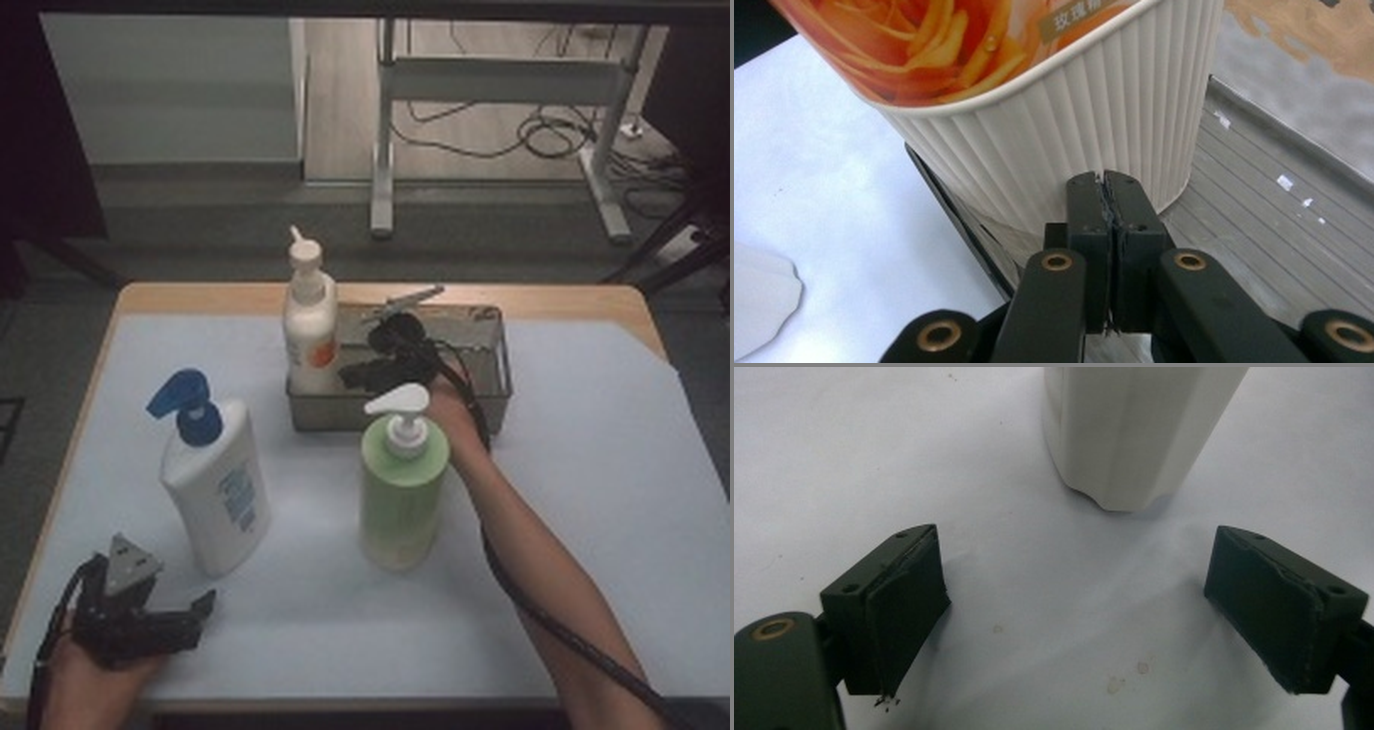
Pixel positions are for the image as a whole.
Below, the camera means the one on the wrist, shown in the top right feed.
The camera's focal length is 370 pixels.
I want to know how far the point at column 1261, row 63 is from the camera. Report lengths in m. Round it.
0.17
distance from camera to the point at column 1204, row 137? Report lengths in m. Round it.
0.19
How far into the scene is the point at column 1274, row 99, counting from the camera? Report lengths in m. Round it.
0.18
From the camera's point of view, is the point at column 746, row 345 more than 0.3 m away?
no
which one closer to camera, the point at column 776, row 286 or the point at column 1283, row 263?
point at column 1283, row 263
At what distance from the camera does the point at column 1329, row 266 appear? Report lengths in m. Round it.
0.15
